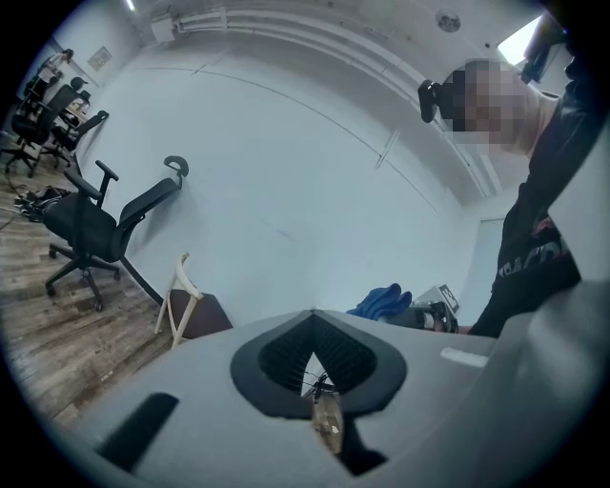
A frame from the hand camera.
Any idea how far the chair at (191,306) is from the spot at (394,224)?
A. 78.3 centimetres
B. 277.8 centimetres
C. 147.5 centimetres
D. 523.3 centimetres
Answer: C. 147.5 centimetres
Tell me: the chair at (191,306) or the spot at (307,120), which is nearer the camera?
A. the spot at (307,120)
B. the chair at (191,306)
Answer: B. the chair at (191,306)
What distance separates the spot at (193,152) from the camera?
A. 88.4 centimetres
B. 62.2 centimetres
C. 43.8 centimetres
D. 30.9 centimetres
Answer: A. 88.4 centimetres
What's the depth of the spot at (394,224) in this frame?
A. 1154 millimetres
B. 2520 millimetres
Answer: A. 1154 millimetres
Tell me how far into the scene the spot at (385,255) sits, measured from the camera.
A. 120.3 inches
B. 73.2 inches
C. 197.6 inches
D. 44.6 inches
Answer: D. 44.6 inches
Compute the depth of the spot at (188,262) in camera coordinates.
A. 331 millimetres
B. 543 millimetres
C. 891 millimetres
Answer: C. 891 millimetres
